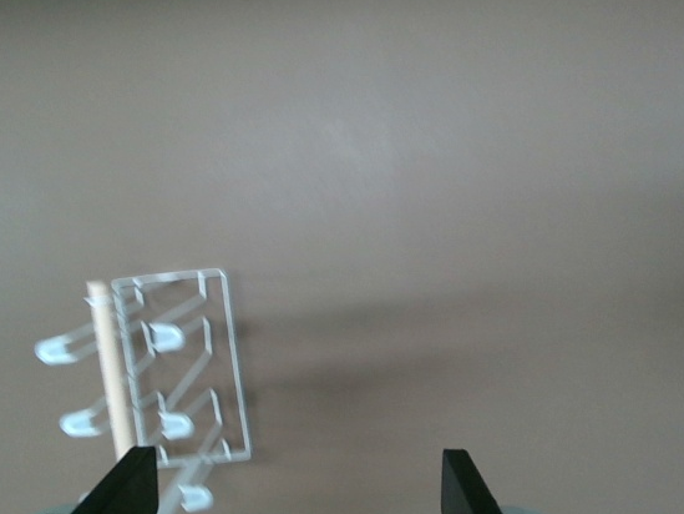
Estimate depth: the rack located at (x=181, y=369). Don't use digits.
Fifty-six centimetres
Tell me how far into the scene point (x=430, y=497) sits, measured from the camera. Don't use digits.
Fifty-seven centimetres
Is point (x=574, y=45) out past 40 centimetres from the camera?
Yes
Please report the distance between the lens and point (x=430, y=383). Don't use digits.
Fifty-six centimetres
